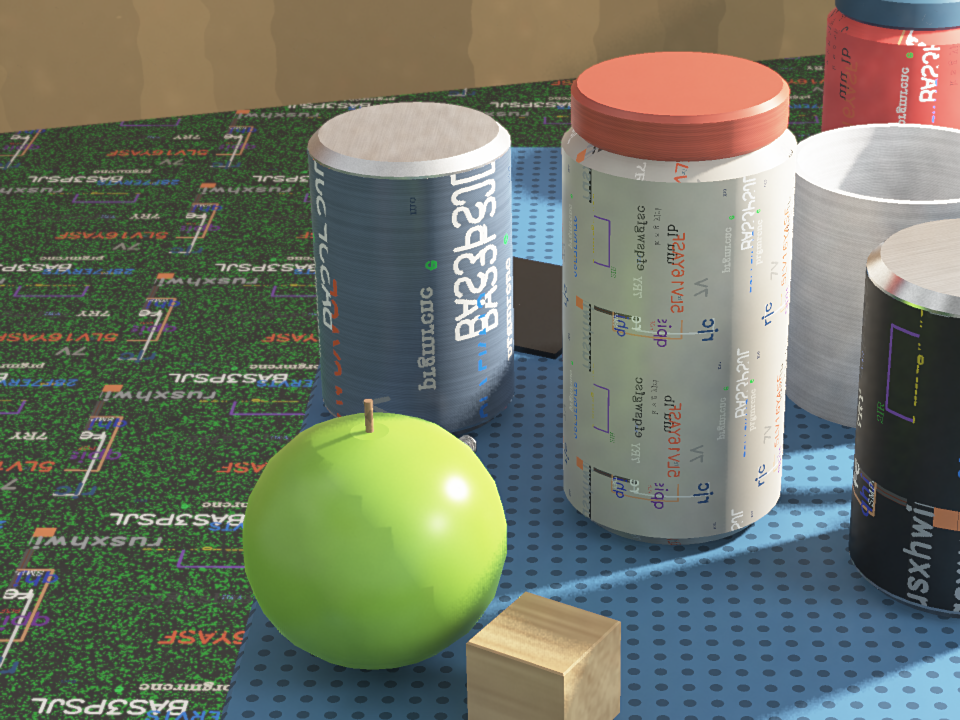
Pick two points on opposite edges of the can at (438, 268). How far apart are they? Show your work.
Actual size ~ 7.2 cm
Endpoints: (315, 271), (512, 267)
Apparent size = sqrt((512 - 315)**2 + (271 - 267)**2) = 197 px
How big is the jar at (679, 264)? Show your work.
Actual size ~ 16.4 cm
Endpoints: (679, 52), (679, 544)
Apparent size = 544 - 52 = 492 px
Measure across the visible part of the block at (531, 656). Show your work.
Actual size ~ 4.6 cm
Endpoints: (466, 656), (620, 656)
Apparent size = 620 - 466 = 154 px
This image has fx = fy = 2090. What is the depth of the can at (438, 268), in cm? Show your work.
Distance from the camera = focal length * actual size / apparent size = 2090 * 7.2 / 197 = 76.4 cm
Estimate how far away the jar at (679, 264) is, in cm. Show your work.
Distance from the camera = focal length * actual size / apparent size = 2090 * 16.4 / 492 = 69.7 cm
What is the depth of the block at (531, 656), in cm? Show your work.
Distance from the camera = focal length * actual size / apparent size = 2090 * 4.6 / 154 = 62.4 cm
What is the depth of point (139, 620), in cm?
230.8
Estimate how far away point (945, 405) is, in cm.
62.9
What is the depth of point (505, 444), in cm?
77.6
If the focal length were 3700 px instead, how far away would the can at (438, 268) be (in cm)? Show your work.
Distance from the camera = focal length * actual size / apparent size = 3700 * 7.2 / 197 = 135.2 cm
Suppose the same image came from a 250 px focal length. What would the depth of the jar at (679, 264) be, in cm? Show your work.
Distance from the camera = focal length * actual size / apparent size = 250 * 16.4 / 492 = 8.3 cm
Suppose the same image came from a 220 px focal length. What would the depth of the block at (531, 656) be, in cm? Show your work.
Distance from the camera = focal length * actual size / apparent size = 220 * 4.6 / 154 = 6.6 cm
